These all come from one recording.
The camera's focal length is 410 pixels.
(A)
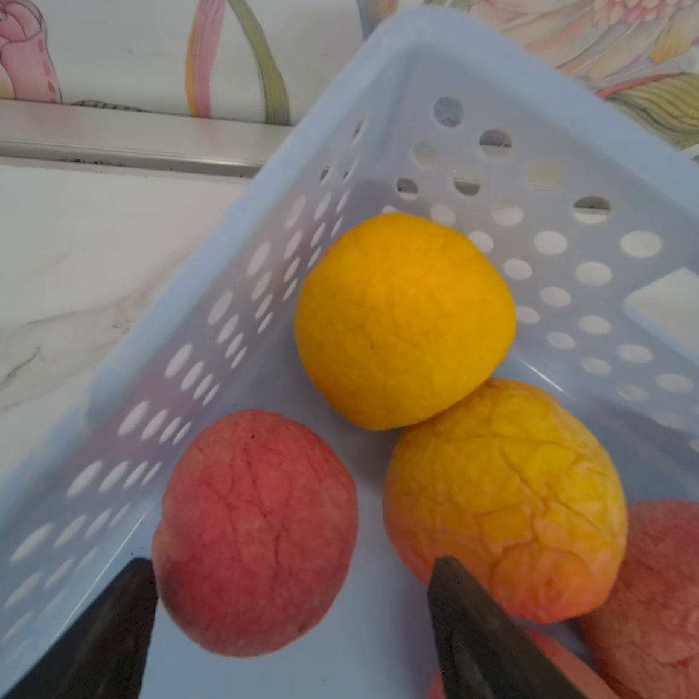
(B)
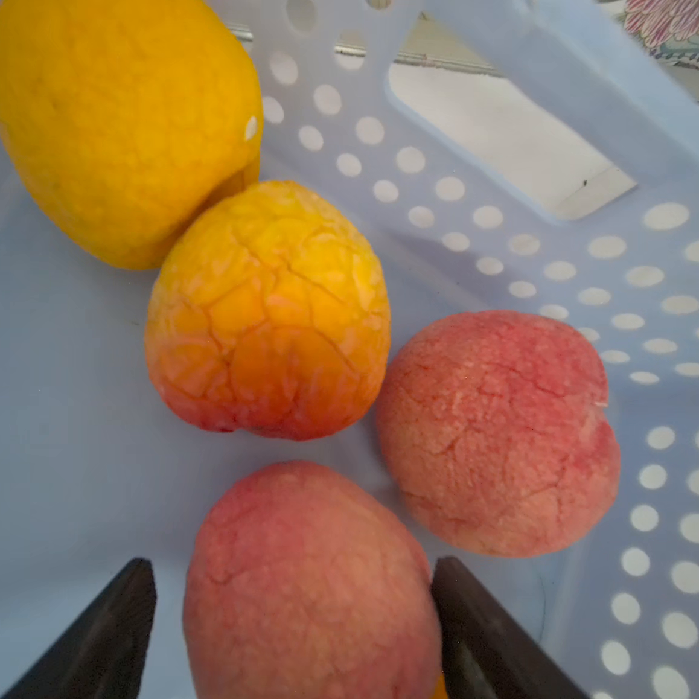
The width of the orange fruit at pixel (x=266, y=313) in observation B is 0.05 meters.
